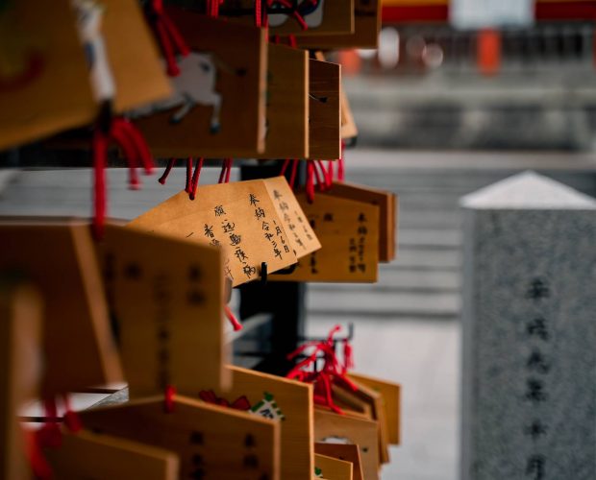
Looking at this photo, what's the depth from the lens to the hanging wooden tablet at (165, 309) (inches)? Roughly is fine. About 24 in.
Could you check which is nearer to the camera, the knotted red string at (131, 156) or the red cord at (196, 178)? The knotted red string.
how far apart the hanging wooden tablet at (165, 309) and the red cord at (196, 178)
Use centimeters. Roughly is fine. About 19 cm.
